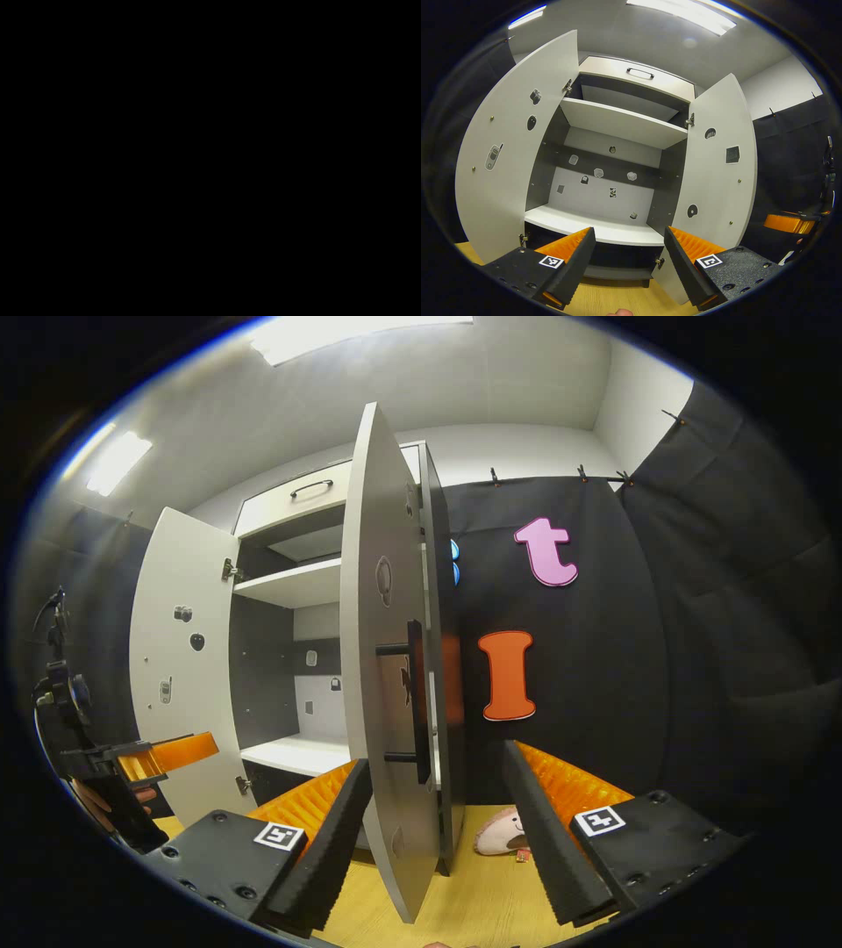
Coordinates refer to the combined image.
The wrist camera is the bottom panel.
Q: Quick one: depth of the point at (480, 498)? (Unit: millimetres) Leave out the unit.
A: 775
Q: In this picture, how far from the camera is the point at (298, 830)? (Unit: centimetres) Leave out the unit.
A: 6.3
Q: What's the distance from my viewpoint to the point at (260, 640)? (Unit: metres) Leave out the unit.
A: 0.592
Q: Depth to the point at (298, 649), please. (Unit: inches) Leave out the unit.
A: 27.2
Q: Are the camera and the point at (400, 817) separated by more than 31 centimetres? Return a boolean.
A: False
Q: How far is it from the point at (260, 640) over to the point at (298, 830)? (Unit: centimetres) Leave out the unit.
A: 63.3
